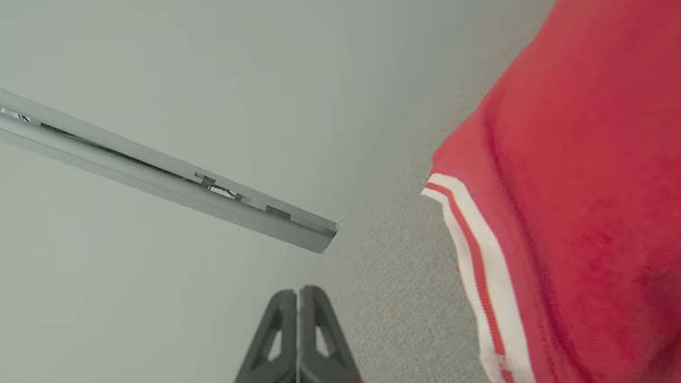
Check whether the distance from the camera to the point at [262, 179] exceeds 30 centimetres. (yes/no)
yes

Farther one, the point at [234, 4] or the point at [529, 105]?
Looks like the point at [234, 4].

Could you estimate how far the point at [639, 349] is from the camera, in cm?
Estimated at 11.5 centimetres.

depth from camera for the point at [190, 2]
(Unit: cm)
Estimated at 59.4 centimetres.

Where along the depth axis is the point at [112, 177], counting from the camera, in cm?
Roughly 68.6 centimetres from the viewpoint.

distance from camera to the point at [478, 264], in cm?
Around 16.0 centimetres.

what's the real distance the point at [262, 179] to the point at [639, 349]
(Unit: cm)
Straight line: 65.0 centimetres.

